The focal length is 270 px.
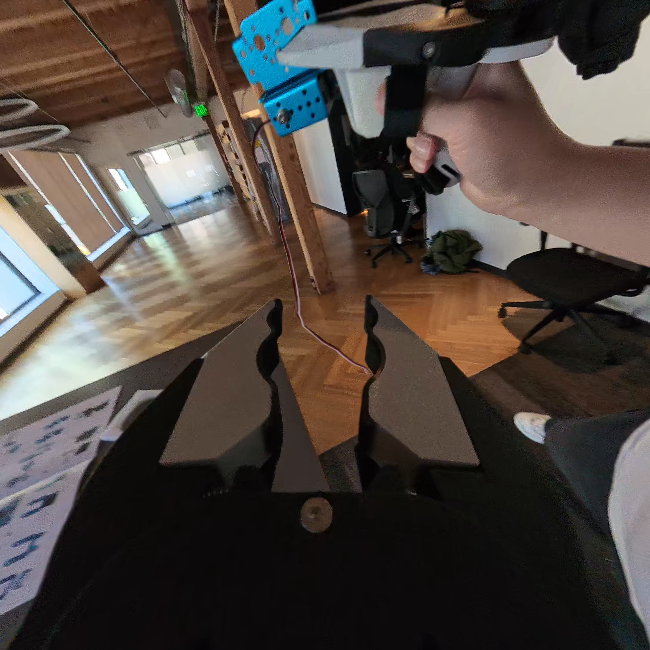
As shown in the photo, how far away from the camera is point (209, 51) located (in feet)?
11.209

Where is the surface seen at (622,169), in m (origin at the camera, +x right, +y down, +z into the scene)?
(0.181, -0.095, 0.166)

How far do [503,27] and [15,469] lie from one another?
0.923 meters

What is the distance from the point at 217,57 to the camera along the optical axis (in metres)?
3.468

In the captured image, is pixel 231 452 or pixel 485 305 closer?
pixel 231 452

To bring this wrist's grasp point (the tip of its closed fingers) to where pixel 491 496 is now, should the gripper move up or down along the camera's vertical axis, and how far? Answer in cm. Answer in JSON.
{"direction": "down", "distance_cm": 5.0}

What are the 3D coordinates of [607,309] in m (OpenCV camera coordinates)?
(1.795, -0.100, 1.731)

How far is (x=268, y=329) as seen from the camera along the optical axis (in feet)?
0.355

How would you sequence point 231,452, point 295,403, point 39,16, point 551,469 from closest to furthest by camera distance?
point 231,452 → point 295,403 → point 551,469 → point 39,16

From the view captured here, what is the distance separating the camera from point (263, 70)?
0.187m

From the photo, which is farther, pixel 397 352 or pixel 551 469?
pixel 551 469

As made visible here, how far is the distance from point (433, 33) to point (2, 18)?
5.278m

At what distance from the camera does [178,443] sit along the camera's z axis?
0.219ft

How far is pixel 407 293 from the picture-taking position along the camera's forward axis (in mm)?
2585

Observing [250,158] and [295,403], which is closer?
[295,403]

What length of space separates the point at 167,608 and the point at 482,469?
0.205 feet

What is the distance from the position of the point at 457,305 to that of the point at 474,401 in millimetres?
2453

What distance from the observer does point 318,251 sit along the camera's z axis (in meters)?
2.737

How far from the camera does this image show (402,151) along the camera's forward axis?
3960 millimetres

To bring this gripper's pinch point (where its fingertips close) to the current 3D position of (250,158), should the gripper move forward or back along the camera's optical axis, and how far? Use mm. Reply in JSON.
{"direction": "forward", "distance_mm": 3938}

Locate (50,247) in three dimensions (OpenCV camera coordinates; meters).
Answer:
(-4.901, -1.388, 4.871)

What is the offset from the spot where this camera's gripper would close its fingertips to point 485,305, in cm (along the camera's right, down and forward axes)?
(128.0, -13.8, 202.4)

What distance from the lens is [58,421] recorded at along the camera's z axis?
2.086ft

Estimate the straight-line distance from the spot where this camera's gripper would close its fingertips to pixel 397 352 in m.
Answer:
0.068

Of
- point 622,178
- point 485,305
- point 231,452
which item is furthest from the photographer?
point 485,305

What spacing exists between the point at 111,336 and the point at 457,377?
447.0cm

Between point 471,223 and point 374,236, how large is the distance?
93.8cm
